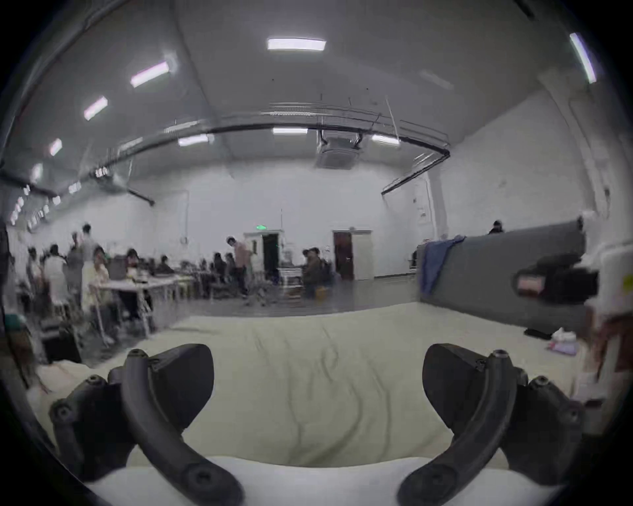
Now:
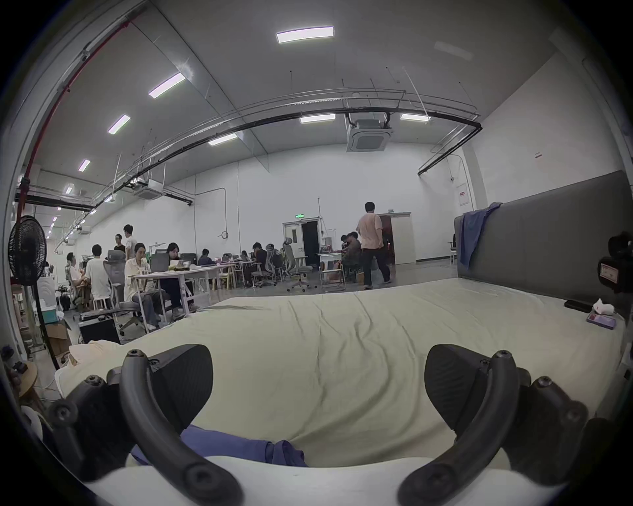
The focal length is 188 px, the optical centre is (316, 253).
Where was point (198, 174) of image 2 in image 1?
[164, 174]
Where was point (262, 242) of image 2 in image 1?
[222, 252]
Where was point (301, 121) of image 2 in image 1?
[273, 131]
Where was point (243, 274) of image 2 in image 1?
[201, 285]
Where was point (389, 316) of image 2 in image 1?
[353, 345]
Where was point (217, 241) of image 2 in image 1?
[176, 247]
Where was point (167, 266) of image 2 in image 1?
[124, 273]
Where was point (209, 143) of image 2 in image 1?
[179, 143]
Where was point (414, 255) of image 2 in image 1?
[373, 272]
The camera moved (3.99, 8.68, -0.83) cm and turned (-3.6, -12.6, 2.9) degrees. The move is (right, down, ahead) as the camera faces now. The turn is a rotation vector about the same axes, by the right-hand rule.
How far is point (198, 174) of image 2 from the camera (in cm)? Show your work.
Match in image 1: (164, 174)
Lens distortion: too large to triangulate
Depth ≈ 762.0 cm
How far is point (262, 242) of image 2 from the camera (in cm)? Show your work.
Match in image 1: (222, 252)
Lens distortion: too large to triangulate
Depth ≈ 742.4 cm
